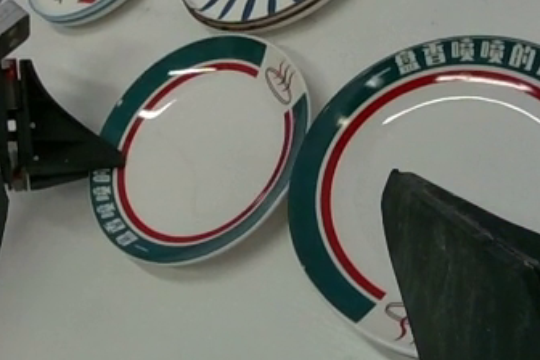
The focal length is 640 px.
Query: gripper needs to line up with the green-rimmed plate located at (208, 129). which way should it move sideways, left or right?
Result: Right
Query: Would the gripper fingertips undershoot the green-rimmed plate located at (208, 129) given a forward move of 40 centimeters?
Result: Nope
